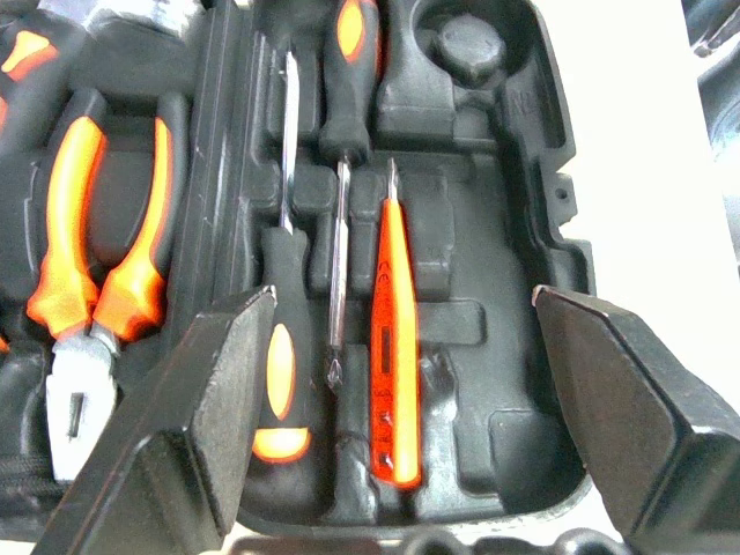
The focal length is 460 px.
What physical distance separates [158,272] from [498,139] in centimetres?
14.1

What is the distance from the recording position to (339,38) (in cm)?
19.0

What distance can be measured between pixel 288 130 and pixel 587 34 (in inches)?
6.95

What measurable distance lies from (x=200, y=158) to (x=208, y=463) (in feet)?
0.39

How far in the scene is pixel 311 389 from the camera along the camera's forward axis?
144 millimetres

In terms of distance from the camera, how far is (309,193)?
0.535 feet

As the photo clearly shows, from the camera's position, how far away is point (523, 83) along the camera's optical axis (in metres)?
0.19

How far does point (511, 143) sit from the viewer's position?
0.19m

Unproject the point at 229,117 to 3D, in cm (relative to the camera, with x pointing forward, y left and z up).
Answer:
(16.6, 5.1, 5.9)

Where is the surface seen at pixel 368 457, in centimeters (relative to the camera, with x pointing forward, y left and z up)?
(14.0, 0.0, -5.5)

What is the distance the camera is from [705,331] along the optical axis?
0.18 m

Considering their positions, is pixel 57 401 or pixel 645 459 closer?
pixel 645 459

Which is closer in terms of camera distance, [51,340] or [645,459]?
[645,459]

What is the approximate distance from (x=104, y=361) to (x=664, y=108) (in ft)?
0.88

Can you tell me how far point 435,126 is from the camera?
185 mm

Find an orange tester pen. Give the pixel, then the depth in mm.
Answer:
[393, 346], 148 mm

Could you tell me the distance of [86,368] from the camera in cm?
13.2

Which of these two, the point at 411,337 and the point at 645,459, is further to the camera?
the point at 411,337
